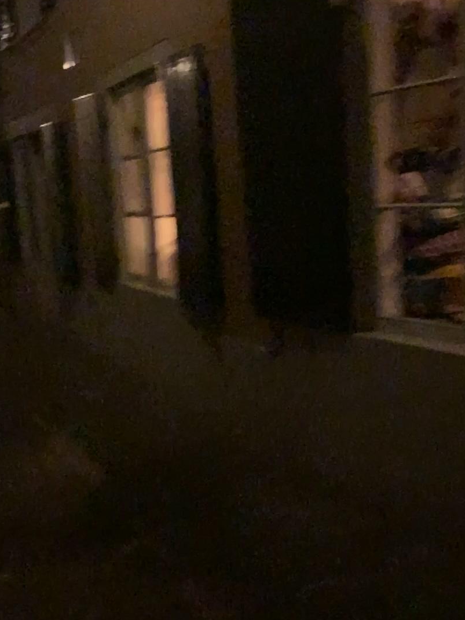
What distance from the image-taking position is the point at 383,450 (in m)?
3.86

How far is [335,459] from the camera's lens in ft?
13.6

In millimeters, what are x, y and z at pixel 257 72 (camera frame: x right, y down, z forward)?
(116, -1091, 4231)

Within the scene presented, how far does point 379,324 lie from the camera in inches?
156

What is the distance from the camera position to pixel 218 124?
4747 mm

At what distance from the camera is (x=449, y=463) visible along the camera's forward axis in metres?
3.54

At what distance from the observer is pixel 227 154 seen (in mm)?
4684

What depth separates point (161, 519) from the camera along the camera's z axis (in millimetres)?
4202

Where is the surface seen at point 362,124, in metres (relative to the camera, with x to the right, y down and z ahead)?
(0.54, -0.78, 3.86)

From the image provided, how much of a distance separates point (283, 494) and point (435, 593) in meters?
1.21

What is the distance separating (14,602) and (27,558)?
40cm

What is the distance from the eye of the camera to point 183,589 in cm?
348

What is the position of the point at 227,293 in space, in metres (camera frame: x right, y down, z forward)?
(-0.03, -0.09, 4.91)

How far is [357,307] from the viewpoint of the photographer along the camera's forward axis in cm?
402
